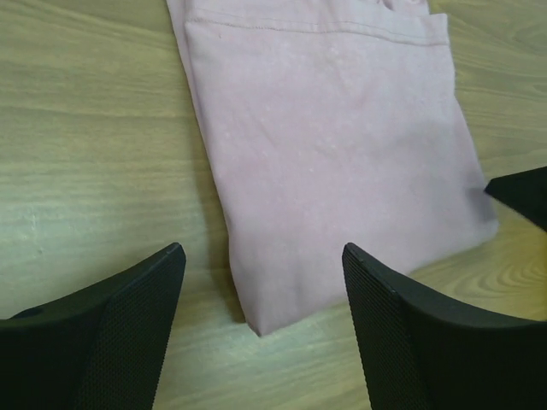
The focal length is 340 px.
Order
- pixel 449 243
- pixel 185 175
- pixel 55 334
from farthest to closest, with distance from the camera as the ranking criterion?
pixel 449 243 > pixel 185 175 > pixel 55 334

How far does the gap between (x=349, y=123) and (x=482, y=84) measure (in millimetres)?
215

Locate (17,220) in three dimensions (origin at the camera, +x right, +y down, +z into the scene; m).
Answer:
(-0.125, 0.006, 0.160)

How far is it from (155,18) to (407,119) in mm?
198

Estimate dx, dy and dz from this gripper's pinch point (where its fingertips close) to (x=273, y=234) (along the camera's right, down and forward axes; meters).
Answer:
(0.005, -0.004, 0.049)

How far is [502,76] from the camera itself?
375mm

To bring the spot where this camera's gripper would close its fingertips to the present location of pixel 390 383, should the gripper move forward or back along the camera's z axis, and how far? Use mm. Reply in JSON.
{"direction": "back", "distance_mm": 57}

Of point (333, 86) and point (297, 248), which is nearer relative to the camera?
point (297, 248)

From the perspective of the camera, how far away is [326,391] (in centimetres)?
22.2

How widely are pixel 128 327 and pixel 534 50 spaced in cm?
53.9

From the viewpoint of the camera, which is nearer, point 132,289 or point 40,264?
point 132,289

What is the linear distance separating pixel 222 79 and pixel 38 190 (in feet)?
0.38

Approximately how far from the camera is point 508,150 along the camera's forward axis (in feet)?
1.18

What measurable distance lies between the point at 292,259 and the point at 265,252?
1.9 centimetres

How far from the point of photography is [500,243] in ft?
1.08

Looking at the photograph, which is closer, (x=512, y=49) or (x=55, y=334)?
(x=55, y=334)

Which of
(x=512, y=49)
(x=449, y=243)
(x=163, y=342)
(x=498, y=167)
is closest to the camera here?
(x=163, y=342)

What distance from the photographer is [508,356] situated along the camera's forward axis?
0.05m

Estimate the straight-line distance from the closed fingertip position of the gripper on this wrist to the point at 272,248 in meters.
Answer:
0.05

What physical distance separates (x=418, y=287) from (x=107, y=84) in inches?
7.39

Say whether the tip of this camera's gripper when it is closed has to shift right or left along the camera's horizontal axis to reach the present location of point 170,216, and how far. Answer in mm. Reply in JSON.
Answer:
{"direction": "left", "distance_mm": 54}

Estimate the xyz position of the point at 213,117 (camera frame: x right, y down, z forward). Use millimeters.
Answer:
(-36, -53, 193)

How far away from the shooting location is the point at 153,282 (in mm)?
116

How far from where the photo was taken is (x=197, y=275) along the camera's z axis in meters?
0.19

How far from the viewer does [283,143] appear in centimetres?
21.2

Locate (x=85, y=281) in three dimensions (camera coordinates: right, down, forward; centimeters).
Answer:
(-9.7, 3.7, 16.9)

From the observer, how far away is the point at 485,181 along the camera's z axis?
308mm
